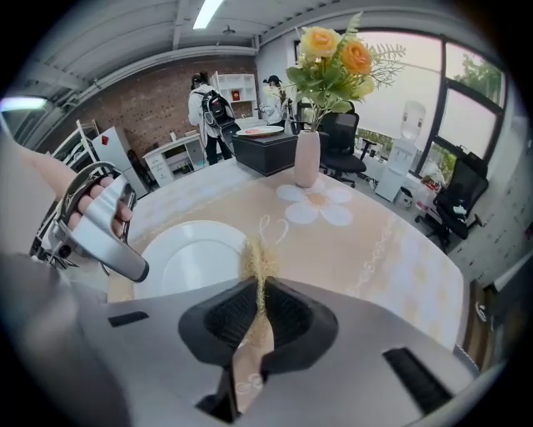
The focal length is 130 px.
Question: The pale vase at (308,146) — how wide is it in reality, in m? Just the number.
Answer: 0.053

